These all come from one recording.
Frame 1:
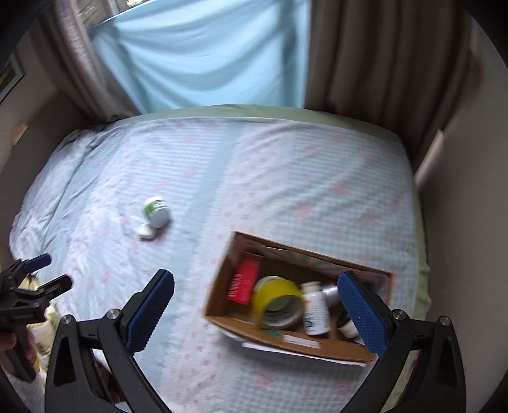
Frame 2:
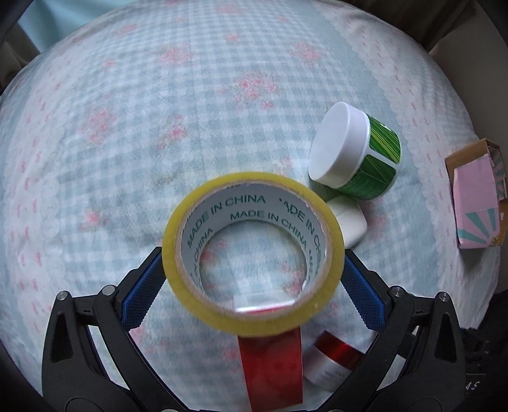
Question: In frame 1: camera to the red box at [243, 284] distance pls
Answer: Estimated at 368 millimetres.

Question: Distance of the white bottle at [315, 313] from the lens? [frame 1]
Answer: The camera is 318 millimetres from the white bottle at [315, 313].

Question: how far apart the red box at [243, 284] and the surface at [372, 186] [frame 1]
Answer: They're about 419 millimetres apart.

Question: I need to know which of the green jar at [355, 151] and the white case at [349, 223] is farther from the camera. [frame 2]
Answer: The white case is further away.

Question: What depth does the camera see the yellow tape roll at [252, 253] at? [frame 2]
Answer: Depth: 144 millimetres.

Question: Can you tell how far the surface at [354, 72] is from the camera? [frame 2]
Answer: About 212 millimetres.

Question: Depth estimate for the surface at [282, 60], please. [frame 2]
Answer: I'd say 193 millimetres.

